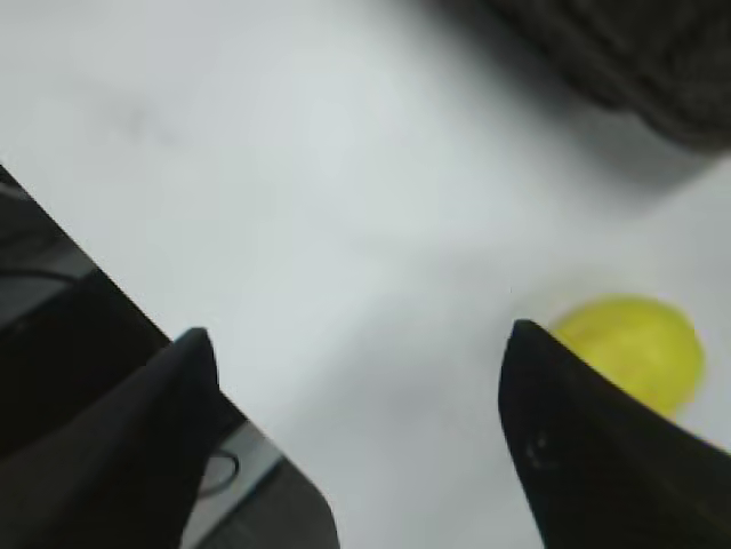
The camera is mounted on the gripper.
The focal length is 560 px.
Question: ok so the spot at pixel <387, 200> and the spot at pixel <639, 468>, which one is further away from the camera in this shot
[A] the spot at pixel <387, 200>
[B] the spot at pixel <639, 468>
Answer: A

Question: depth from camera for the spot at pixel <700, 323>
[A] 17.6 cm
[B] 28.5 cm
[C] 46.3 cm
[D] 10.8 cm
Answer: B

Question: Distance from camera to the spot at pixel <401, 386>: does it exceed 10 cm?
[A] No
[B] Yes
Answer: B

